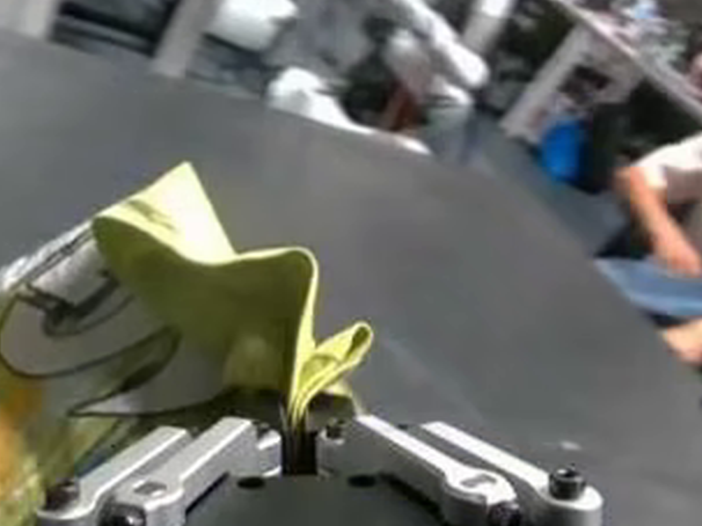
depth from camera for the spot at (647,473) 60.5 centimetres.
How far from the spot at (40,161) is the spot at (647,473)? 49.2 centimetres.
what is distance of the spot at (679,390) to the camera 75.6 centimetres.
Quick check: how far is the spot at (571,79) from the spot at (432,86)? 225.5 centimetres.
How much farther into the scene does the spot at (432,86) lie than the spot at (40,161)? 186.3 centimetres.
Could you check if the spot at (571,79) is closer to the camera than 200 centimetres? No.
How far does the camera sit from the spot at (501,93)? 457.9 centimetres.
